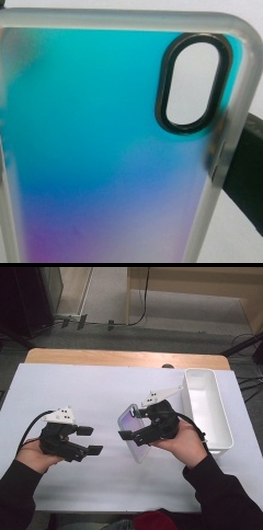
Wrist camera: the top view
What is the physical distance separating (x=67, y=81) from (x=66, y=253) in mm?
67

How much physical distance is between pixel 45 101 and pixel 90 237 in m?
0.054

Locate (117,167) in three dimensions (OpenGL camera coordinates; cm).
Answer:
(-0.4, -1.1, -8.3)

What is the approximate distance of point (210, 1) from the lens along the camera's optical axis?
335mm

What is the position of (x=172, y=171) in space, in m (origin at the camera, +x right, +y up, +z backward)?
(0.012, -0.012, -0.086)

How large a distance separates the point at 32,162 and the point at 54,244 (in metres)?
0.037

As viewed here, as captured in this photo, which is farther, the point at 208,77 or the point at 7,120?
the point at 208,77

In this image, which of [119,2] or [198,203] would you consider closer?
[198,203]

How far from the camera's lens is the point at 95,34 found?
0.210 ft

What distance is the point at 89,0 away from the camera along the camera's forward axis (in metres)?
0.354

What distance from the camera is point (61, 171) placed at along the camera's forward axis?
0.080m

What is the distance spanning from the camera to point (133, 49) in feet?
0.219

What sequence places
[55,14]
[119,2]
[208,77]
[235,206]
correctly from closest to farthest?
[55,14]
[235,206]
[208,77]
[119,2]

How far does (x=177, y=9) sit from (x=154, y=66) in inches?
11.81

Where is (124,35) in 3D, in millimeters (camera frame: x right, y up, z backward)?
(-2, 23, -65)

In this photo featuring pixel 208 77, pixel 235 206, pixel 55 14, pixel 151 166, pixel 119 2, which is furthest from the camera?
pixel 119 2

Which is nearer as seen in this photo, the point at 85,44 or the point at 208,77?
the point at 85,44

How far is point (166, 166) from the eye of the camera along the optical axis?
85mm

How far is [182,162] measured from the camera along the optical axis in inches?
3.32

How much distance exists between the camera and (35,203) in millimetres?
85

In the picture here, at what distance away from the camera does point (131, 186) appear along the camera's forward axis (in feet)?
0.285
